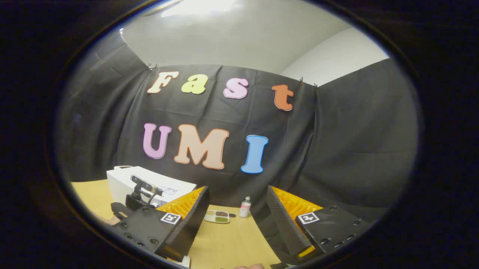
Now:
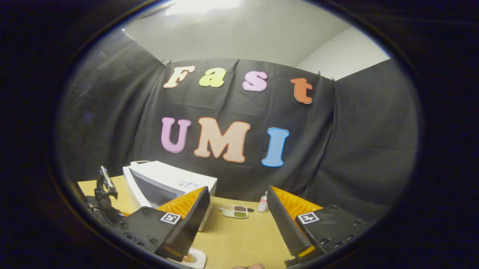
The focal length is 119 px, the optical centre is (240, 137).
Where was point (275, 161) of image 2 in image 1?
[255, 167]
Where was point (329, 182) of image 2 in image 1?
[311, 188]
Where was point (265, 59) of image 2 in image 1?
[248, 65]
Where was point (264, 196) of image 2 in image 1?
[245, 202]
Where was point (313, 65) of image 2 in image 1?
[296, 72]
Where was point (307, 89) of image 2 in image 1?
[288, 96]
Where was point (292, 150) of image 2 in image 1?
[272, 157]
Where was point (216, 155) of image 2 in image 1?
[196, 162]
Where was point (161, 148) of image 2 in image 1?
[142, 153]
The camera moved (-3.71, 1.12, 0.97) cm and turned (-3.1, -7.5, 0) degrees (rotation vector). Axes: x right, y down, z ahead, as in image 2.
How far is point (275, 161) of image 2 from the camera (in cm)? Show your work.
In image 1: (255, 167)
Lens distortion: too large to triangulate
Depth ≈ 79.6 cm
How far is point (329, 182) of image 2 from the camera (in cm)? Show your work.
In image 1: (311, 188)
Lens distortion: too large to triangulate
Depth ≈ 59.2 cm
